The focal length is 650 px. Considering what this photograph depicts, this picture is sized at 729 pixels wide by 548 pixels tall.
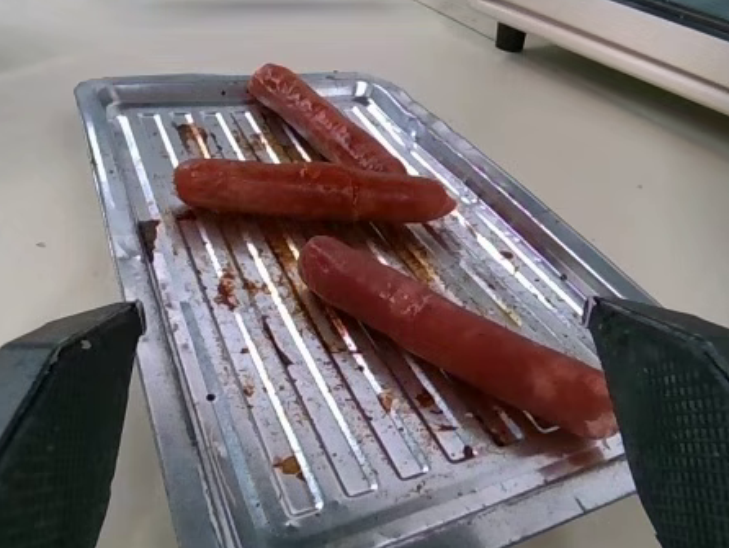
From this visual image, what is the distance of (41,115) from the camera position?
0.255 meters

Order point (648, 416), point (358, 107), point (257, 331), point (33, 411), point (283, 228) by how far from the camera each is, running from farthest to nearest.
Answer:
point (358, 107), point (283, 228), point (257, 331), point (648, 416), point (33, 411)

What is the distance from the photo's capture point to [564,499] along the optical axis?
0.136m

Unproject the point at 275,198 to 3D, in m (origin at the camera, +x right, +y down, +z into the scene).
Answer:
(-0.029, -0.024, 0.205)

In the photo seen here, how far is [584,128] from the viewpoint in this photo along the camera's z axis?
0.323m

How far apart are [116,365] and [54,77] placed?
243 millimetres

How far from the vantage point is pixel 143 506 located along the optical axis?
0.425 feet

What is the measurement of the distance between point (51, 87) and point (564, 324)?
0.234 metres

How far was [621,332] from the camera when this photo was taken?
9.5 centimetres

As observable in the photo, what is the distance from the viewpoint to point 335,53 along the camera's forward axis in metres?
0.366

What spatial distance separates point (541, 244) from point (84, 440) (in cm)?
17.3

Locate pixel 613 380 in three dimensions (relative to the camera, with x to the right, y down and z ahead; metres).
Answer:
(0.038, 0.016, 0.098)

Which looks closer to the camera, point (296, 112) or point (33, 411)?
point (33, 411)

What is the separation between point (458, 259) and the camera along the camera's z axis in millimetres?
212

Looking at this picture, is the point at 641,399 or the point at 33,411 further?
the point at 641,399

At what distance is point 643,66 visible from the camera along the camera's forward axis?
324 millimetres

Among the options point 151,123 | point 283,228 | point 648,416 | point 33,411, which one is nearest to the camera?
point 33,411

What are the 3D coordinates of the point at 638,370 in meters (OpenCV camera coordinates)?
(0.038, 0.013, 0.089)

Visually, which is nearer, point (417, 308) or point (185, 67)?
point (417, 308)

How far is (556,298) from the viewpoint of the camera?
0.201 meters

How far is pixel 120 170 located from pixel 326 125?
0.258 feet

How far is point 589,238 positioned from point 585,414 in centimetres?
10.4
